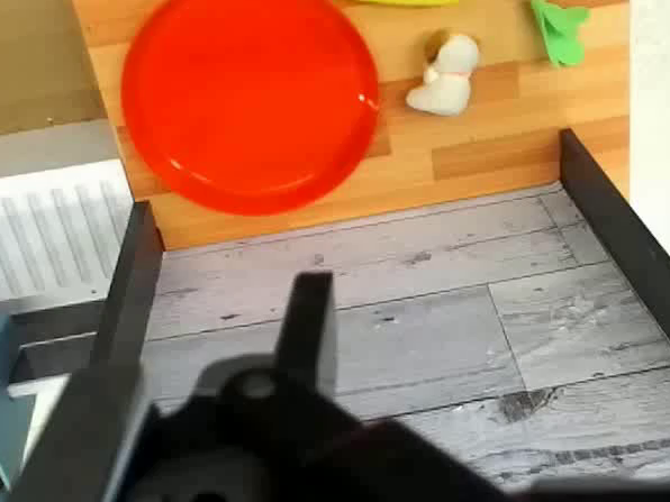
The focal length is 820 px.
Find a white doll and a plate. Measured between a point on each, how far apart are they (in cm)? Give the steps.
White doll: pixel (440, 98), depth ≈ 60.4 cm
Plate: pixel (250, 73), depth ≈ 60.1 cm
Gap across the image ≈ 13.9 cm
Depth gap = 60.4 - 60.1 = 0.3 cm
Total distance = sqrt(gap across the image^2 + depth gap^2) = sqrt(13.9^2 + 0.3^2) = 13.9 cm
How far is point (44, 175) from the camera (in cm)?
62.2
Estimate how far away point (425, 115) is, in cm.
63.5
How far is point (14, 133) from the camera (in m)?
0.674
